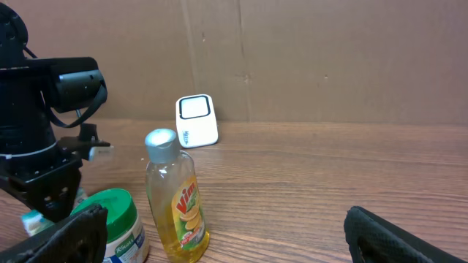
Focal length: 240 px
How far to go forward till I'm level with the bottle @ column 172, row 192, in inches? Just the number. 4.7
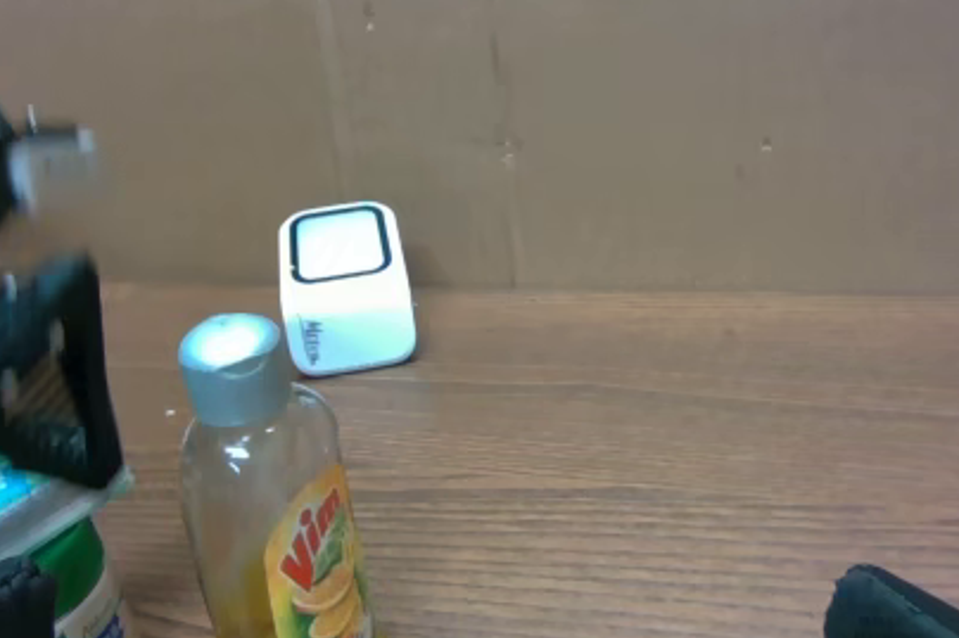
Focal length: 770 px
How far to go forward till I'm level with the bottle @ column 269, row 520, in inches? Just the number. 4.7
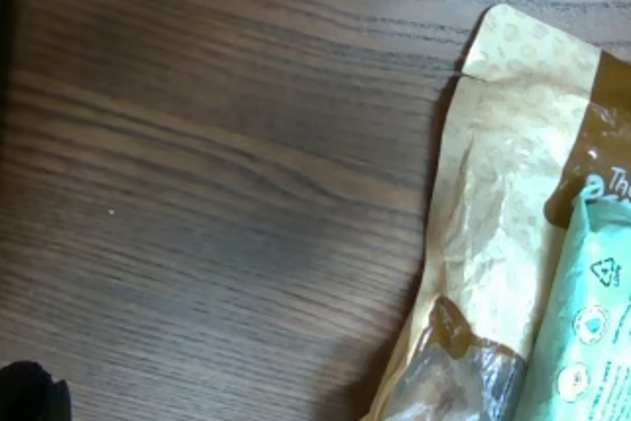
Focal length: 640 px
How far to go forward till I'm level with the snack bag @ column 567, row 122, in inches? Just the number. 5.1
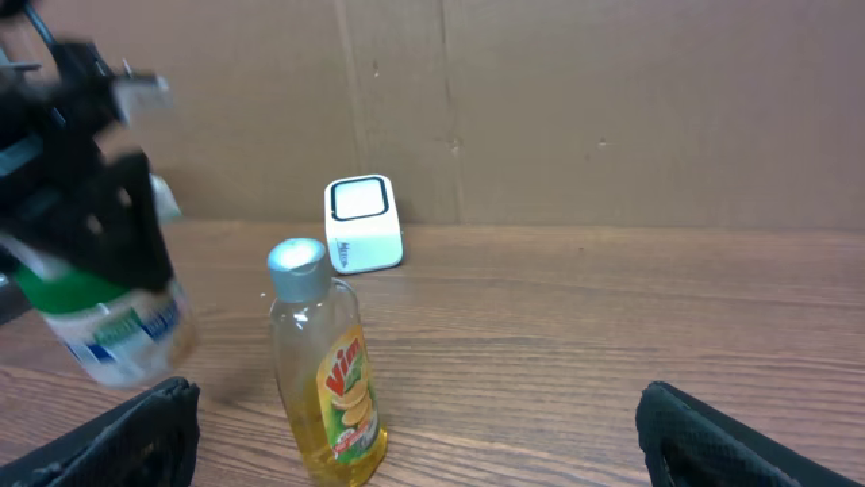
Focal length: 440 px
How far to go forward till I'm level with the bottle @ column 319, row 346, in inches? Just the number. 4.7
